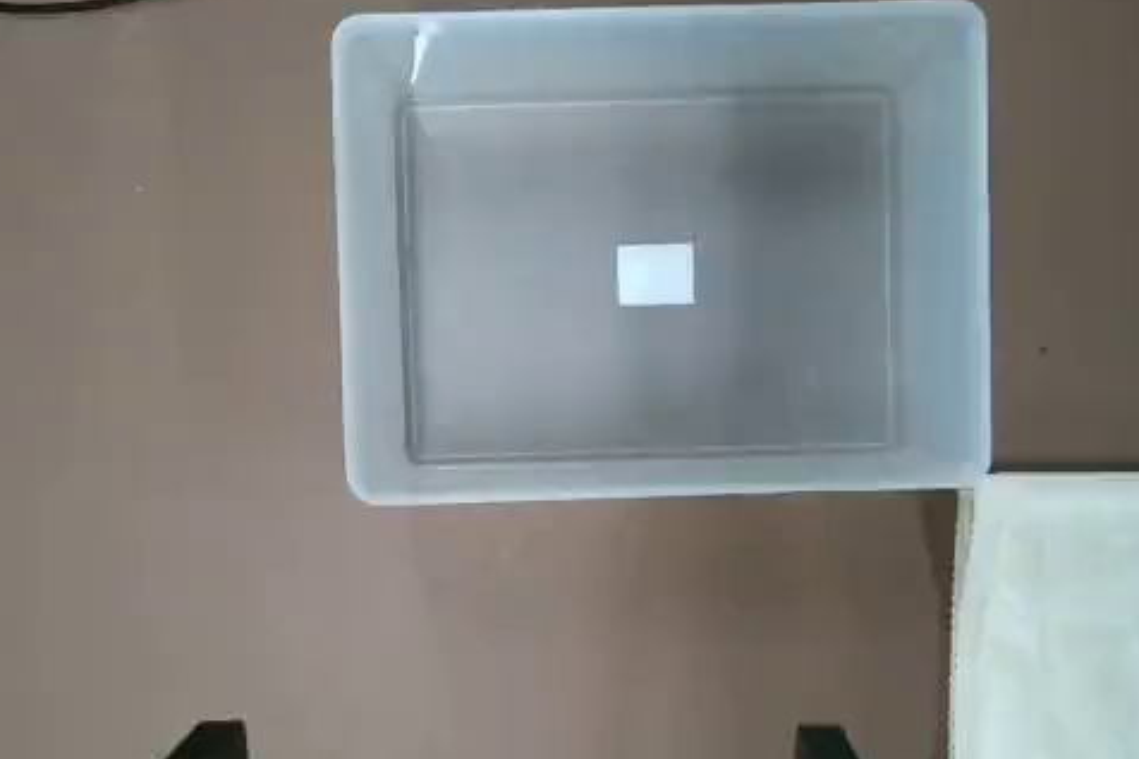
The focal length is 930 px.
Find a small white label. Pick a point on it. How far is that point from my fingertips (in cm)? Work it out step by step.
Where the fingertips would meet: at (526, 738), depth ~ 15.6 cm
Small white label: at (654, 274), depth ~ 56.2 cm
Forward = object depth - fingertip depth = 56.2 - 15.6 = 40.6 cm
Right of the fingertips ~ 5.6 cm
Down from the fingertips ~ -14.9 cm
Total distance = sqrt(forward**2 + right**2 + down**2) = sqrt(40.6**2 + 5.6**2 + (-14.9)**2) = 43.6 cm
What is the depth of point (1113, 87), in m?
0.553
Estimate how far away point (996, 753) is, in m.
0.566
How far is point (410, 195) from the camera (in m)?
0.559
